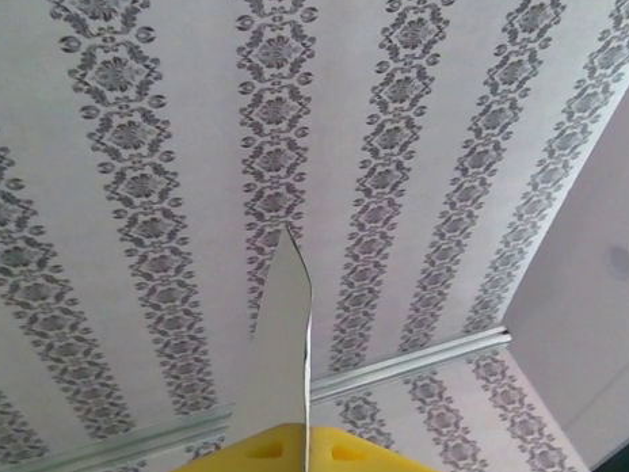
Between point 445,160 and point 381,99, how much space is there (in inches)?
5.76

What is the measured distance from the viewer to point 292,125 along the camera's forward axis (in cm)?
53.3

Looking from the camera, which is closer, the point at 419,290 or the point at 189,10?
the point at 189,10

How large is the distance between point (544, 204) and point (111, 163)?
2.019 ft

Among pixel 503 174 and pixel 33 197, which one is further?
pixel 503 174

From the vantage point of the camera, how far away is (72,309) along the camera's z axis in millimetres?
607

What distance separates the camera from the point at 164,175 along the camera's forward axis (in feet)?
1.708

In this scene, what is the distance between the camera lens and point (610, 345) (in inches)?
81.89

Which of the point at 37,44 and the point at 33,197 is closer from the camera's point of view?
the point at 37,44

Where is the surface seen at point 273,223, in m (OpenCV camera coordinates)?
(-0.048, -0.015, 0.625)

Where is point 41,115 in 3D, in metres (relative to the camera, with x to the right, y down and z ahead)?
(-0.223, -0.098, 0.432)

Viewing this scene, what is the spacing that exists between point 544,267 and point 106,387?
1976mm

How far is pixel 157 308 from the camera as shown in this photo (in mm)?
661

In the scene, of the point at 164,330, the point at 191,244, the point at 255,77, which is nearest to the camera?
the point at 255,77

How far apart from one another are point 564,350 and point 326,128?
216.1cm

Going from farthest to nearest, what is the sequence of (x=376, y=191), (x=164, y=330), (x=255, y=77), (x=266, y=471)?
1. (x=164, y=330)
2. (x=376, y=191)
3. (x=255, y=77)
4. (x=266, y=471)

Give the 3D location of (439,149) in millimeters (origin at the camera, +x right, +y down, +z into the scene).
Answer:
(147, -101, 635)

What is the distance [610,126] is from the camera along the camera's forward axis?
1.758 metres

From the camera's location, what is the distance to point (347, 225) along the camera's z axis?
67.6 centimetres

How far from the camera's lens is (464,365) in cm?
100.7

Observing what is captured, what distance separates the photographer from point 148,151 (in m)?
0.495

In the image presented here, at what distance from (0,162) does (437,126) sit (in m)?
0.437

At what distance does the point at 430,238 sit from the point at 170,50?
0.456 meters
